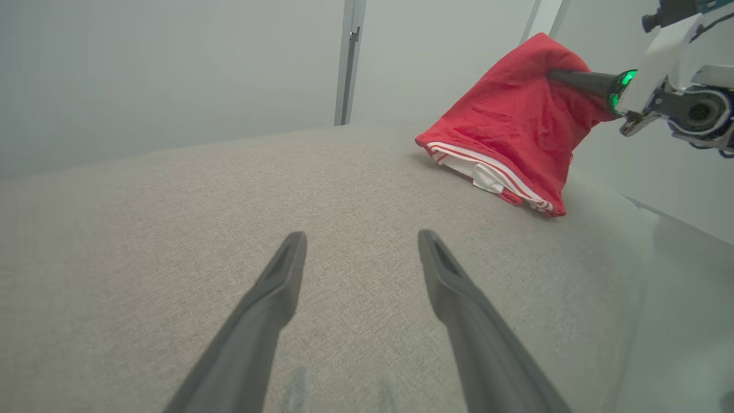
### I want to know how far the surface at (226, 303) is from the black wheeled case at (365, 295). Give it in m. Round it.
I don't see any black wheeled case in this image.

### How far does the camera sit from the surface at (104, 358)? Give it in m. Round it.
0.14 m

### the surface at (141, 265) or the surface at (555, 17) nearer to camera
the surface at (141, 265)

